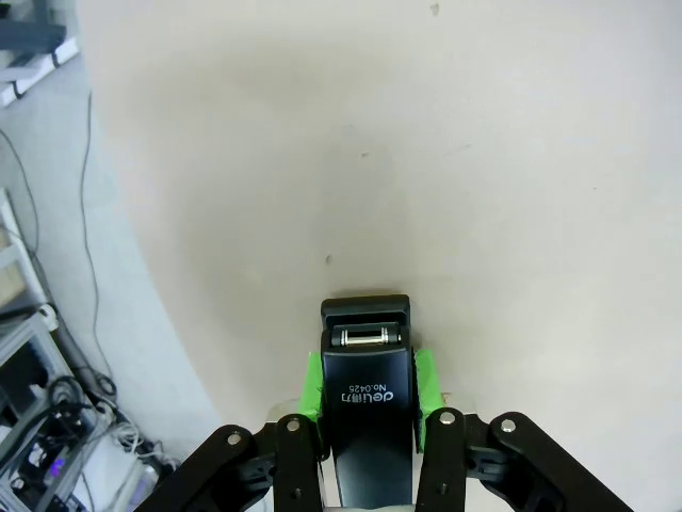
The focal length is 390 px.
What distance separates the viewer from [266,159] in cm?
12.9

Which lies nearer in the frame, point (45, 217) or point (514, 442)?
point (514, 442)

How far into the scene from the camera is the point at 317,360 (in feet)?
0.470

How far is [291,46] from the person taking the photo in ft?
0.369

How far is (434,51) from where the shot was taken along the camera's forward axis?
111 mm

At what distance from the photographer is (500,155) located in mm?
123

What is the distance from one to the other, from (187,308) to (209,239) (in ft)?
0.119

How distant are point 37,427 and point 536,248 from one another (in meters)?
1.682

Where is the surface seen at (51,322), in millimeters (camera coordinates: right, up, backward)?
(-1209, -254, -1283)

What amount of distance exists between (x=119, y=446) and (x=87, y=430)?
191mm

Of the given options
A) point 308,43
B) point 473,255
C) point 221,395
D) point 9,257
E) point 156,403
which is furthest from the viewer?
point 156,403

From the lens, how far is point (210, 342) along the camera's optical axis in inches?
6.46

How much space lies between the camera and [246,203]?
136 millimetres

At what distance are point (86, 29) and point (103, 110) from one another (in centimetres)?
3.7

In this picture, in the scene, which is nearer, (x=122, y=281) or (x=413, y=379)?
(x=413, y=379)

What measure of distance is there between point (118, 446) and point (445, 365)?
1.811 meters

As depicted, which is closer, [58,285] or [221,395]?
[221,395]

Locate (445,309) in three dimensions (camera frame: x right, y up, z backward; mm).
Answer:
(42, -19, -150)

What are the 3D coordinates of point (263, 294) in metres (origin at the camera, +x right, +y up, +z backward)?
(-0.031, -0.013, -0.152)

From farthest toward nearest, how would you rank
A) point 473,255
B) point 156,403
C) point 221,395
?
point 156,403 → point 221,395 → point 473,255

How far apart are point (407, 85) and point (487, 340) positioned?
10.7cm

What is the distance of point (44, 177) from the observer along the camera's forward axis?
1.097 meters

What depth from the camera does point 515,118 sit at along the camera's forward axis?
0.385ft
